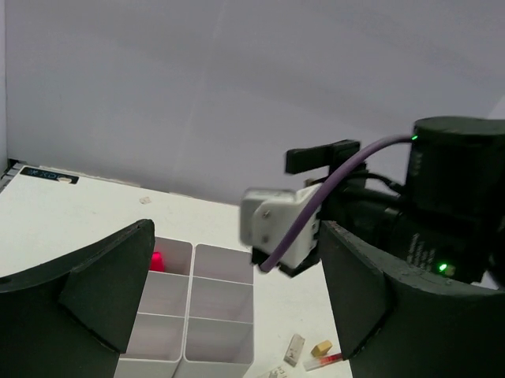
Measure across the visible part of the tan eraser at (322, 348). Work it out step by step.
Physical size ≈ 3.9 cm
Opposite edges: (311, 354), (331, 344)
Size in the image = √((331 - 311)² + (354 - 344)²) = 22 px
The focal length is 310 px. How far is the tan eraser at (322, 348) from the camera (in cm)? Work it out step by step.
Depth = focal length × physical size / size in the image = 310 × 3.9 / 22 = 55.0 cm
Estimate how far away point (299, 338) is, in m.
0.539
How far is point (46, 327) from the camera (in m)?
0.071
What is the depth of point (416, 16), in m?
0.698
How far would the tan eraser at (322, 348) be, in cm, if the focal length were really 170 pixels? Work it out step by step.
Depth = focal length × physical size / size in the image = 170 × 3.9 / 22 = 30.1 cm
